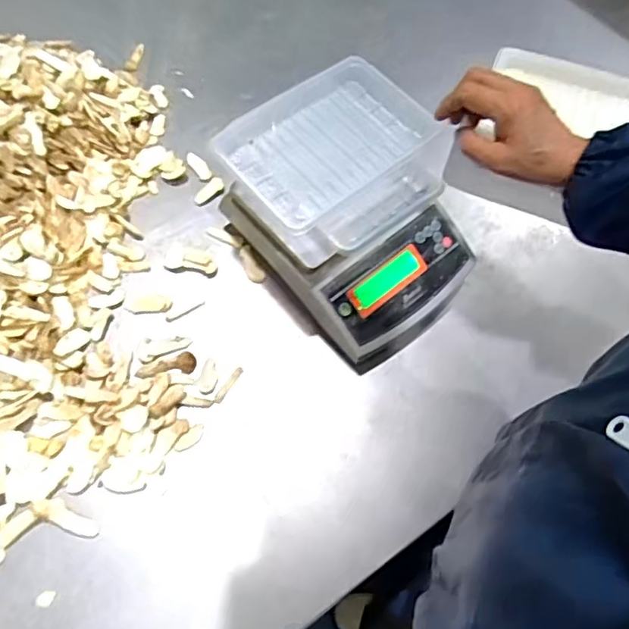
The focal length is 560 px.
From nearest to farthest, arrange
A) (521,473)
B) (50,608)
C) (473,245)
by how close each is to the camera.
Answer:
(521,473)
(50,608)
(473,245)

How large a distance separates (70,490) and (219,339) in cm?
21.3

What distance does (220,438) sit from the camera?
0.58 m

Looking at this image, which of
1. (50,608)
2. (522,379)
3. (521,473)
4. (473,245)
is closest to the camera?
(521,473)

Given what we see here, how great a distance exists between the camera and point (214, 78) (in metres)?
0.78

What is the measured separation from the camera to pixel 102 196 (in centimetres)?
66.1

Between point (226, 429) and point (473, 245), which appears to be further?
point (473, 245)

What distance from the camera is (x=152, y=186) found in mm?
704

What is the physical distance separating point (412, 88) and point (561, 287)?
466 mm

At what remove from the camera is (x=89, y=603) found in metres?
0.51

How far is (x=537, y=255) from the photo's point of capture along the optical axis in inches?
27.05

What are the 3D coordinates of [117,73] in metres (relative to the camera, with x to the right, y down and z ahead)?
(-0.266, -0.325, 0.754)

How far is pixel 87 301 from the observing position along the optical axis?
627 mm

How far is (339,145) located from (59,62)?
1.234 ft

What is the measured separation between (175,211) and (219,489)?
340 millimetres

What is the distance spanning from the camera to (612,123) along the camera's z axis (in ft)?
2.41

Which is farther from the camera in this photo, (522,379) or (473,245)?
(473,245)

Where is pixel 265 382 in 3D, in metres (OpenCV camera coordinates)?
(-0.054, 0.075, 0.615)

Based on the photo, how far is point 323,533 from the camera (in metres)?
0.55

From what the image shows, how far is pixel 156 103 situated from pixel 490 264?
19.31 inches

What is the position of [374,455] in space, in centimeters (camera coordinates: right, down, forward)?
(6.3, 14.8, 58.7)

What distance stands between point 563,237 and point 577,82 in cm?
21.0

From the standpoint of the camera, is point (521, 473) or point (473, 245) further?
point (473, 245)
